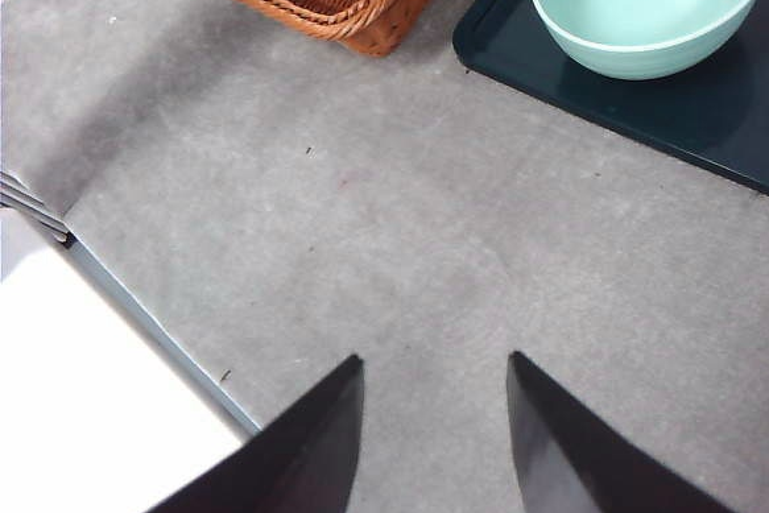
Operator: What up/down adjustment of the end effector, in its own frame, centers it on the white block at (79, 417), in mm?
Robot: down: 178
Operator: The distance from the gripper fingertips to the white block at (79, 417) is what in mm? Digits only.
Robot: 355
